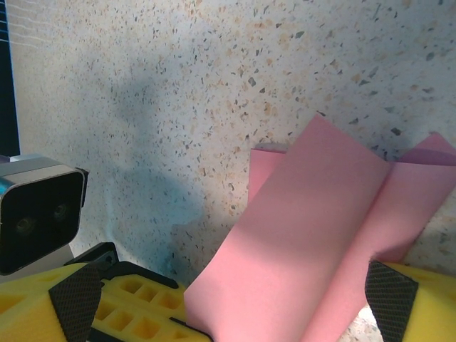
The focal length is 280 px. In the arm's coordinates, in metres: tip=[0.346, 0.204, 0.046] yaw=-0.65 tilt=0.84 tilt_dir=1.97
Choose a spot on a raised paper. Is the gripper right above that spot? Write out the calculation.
Raised paper: pixel (320, 235)
Spot straight below the gripper: (262, 263)
Gap right in the picture ≈ 0.019 m
Gap up in the picture ≈ 0.012 m
Picture right, in the arm's axes = (cos(yaw), sin(yaw)) = (cos(-0.65), sin(-0.65)) = (0.796, -0.605)
Picture up, in the arm's axes = (-sin(yaw), cos(yaw)) = (0.605, 0.796)
Move = gap right × picture right + gap up × picture up = 0.019 × (0.796, -0.605) + 0.012 × (0.605, 0.796) = (0.022, -0.002) m
Goal = tip + move = (0.346, 0.204) + (0.022, -0.002) = (0.368, 0.202) m
Distance to move = √(0.022² + (-0.002)²) = 0.022 m
Lined up (within 0.02 m)? 0.022 ≥ 0.02, so no
